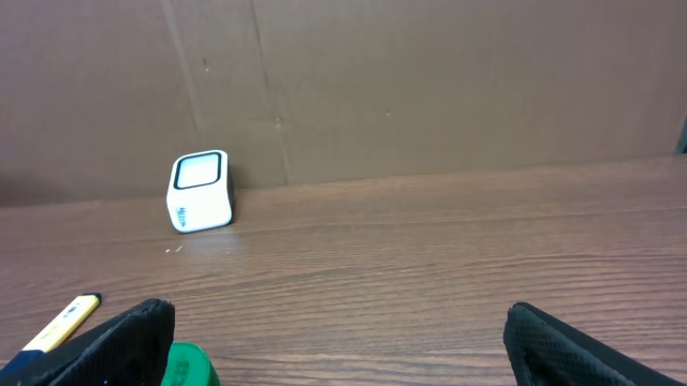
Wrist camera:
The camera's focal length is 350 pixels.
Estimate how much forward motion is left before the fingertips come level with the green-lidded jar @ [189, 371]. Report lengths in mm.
approximately 70 millimeters
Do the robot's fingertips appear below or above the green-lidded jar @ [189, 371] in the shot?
above
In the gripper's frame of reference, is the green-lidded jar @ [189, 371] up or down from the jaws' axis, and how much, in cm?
down: 11.2 centimeters
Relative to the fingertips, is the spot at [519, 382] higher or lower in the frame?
lower
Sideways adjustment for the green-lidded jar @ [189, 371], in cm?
left: 9.0 centimeters
